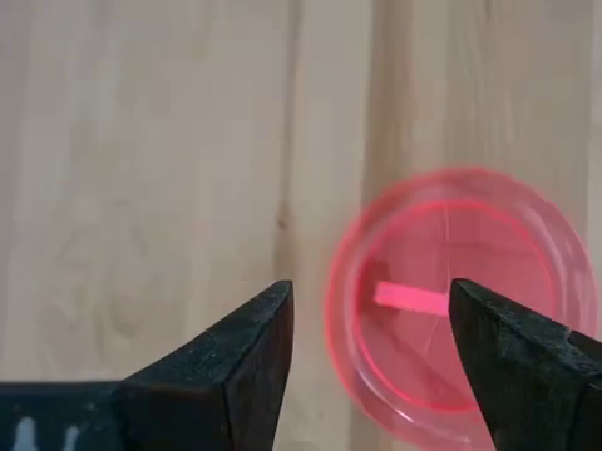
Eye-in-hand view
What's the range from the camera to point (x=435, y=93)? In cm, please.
about 23.2 cm
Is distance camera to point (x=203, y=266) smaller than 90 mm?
no
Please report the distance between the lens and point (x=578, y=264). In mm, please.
about 230 mm
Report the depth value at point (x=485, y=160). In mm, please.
about 231 mm
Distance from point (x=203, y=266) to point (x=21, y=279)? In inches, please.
about 3.6 in
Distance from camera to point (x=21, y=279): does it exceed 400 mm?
no
